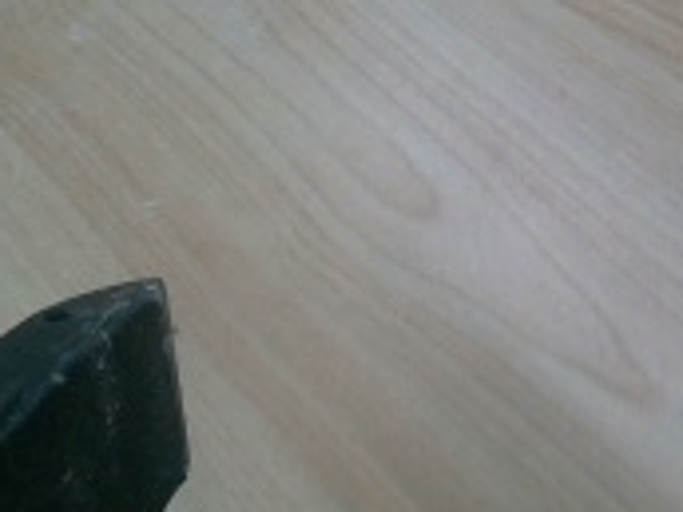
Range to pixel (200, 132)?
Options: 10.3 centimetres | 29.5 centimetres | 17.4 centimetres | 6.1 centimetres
17.4 centimetres
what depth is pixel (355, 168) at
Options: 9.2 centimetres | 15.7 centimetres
15.7 centimetres
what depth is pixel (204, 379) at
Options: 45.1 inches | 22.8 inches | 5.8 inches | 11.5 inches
5.8 inches
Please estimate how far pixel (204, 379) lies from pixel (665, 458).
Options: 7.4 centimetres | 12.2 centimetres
7.4 centimetres
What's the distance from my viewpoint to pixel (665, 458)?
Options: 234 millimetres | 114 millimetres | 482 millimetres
114 millimetres
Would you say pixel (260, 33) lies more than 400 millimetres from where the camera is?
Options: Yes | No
No
